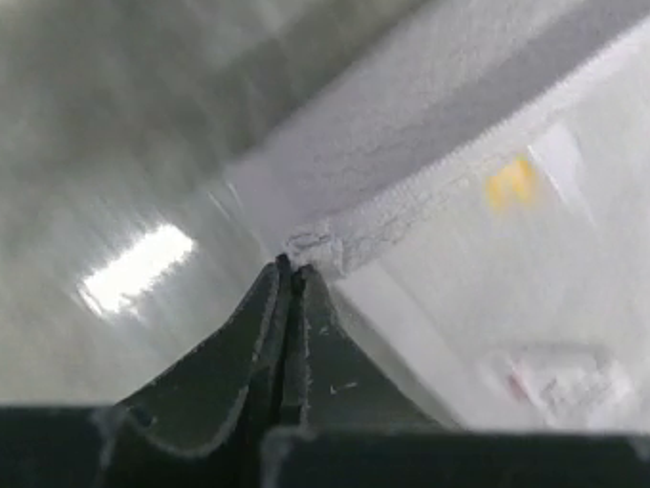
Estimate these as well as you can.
[request] Camera distance of the point at x=641, y=203? A rough figure will do.
[reply] Roughly 23 cm
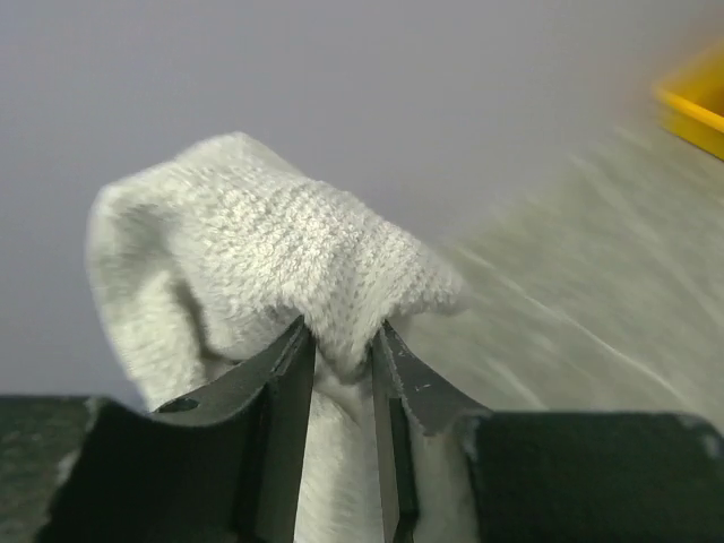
[request] Camera distance of the point at x=158, y=356? A rough figure will do.
[reply] Roughly 16 cm
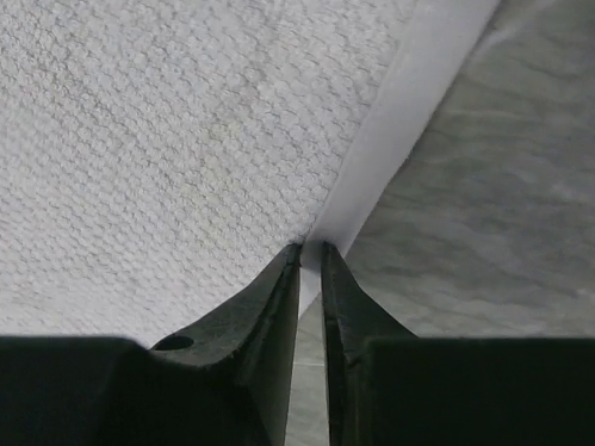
[request] Camera distance of the point at x=187, y=95? A rough figure will do.
[reply] Roughly 12 cm
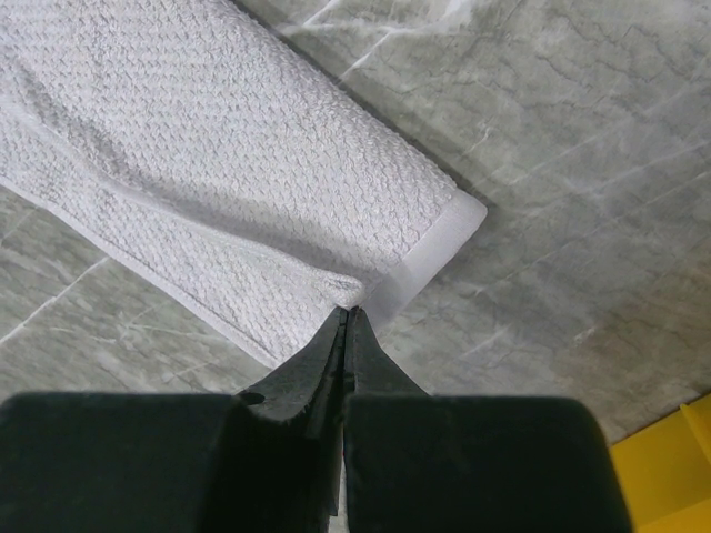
[request] Camera distance of the point at x=148, y=108? A rough figure will do.
[reply] Roughly 17 cm
